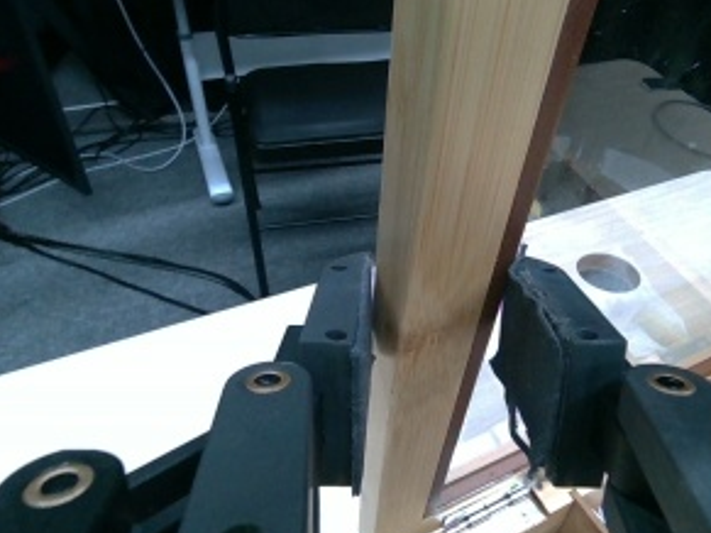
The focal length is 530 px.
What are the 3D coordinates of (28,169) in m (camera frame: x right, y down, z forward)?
(-1.060, -0.314, 1.804)

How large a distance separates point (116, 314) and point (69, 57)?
1087 mm

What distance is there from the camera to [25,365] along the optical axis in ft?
3.83

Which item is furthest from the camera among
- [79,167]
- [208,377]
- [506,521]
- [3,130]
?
[3,130]

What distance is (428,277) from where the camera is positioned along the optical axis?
0.09 meters

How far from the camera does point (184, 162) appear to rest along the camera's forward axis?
184.0 centimetres

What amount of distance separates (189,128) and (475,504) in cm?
199.1

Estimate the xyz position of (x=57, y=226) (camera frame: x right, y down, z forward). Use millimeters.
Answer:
(-840, -114, 1564)

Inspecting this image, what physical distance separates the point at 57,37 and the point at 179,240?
892mm

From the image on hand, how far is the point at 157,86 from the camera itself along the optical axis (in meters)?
1.94

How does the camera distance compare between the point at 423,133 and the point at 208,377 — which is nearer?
the point at 423,133

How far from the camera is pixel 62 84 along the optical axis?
192.5 cm

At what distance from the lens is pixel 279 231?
5.074 ft

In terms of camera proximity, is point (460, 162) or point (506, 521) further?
point (506, 521)

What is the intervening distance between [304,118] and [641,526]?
1130 millimetres

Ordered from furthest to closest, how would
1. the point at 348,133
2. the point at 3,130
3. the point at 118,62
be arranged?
the point at 118,62, the point at 3,130, the point at 348,133

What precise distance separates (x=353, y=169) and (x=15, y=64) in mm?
947

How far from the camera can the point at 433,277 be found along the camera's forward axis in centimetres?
9.0

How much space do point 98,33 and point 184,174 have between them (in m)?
0.53

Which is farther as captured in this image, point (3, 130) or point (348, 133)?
point (3, 130)

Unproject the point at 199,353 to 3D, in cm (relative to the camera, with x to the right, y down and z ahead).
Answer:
(-10.2, 5.7, 35.6)

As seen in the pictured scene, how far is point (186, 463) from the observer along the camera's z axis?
0.226 ft

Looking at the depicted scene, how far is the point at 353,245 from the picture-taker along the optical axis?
150.0 cm
